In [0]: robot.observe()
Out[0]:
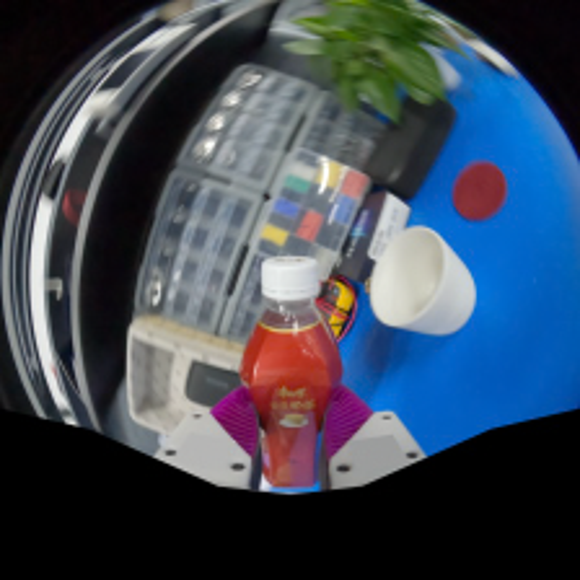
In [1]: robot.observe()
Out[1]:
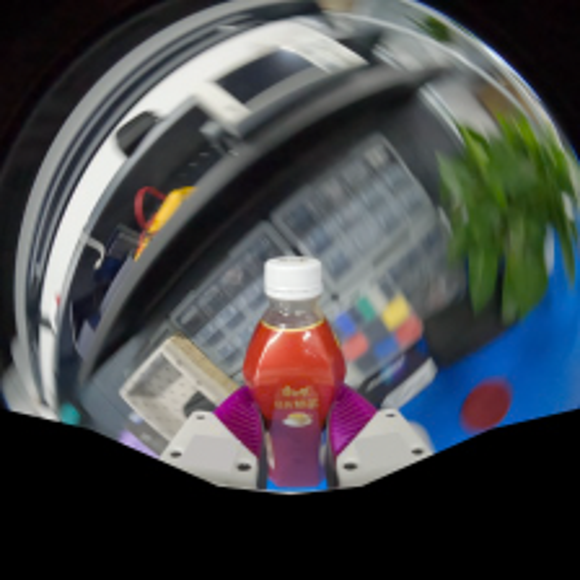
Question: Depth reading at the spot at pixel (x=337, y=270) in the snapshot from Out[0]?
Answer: 14.1 inches.

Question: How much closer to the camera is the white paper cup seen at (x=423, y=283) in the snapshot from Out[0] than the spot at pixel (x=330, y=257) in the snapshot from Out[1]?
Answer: 7.0 inches.

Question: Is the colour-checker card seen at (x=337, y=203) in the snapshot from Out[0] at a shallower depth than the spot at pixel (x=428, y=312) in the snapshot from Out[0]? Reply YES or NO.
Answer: NO.

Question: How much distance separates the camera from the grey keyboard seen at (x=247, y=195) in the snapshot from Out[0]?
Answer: 14.1 inches.

